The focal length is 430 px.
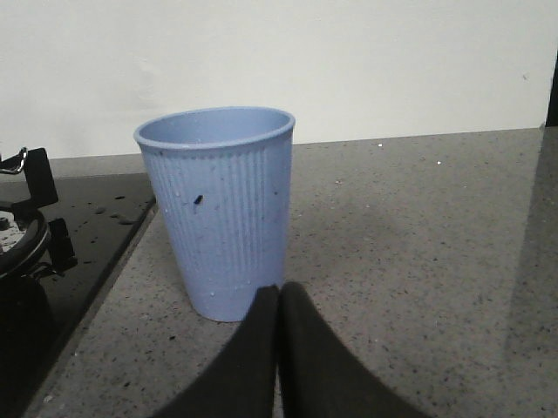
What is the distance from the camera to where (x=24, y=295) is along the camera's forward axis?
267mm

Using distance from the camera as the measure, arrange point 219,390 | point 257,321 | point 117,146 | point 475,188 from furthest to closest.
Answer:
point 117,146 > point 475,188 > point 257,321 > point 219,390

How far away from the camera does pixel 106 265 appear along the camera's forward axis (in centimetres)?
29.6

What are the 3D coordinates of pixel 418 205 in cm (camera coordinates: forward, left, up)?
(37.0, -11.8, -0.4)

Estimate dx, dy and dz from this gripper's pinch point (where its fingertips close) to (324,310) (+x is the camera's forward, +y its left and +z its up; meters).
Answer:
(0.129, -0.024, -0.032)

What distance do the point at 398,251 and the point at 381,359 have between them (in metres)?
0.105

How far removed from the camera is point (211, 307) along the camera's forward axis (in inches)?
9.31

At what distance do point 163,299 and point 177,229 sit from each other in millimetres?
71

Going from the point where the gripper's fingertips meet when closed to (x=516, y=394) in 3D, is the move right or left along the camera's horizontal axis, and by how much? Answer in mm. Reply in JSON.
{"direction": "right", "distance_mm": 101}

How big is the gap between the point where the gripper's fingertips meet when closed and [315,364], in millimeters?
43

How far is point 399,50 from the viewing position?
52.9 centimetres

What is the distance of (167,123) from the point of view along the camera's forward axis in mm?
247

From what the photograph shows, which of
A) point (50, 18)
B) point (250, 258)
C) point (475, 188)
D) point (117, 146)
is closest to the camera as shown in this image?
point (250, 258)

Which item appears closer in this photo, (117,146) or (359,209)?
(359,209)

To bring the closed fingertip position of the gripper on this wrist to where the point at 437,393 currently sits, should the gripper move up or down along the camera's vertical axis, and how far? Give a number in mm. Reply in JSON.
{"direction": "down", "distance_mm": 54}

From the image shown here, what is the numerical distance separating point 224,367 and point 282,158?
0.472 ft

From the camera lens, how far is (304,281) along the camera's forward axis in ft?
0.894

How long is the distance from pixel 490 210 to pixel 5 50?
0.557 metres

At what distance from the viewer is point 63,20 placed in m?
0.502

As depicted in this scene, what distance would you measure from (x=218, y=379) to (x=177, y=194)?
5.58 inches

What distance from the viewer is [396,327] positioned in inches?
9.05

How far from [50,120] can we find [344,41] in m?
0.385

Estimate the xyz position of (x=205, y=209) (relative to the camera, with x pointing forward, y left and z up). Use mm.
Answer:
(202, 37, -4)

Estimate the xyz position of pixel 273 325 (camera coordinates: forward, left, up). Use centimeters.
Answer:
(8.9, 0.2, -2.6)

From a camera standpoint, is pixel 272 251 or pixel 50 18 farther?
pixel 50 18

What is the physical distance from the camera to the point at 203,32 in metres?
0.516

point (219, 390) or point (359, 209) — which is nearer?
point (219, 390)
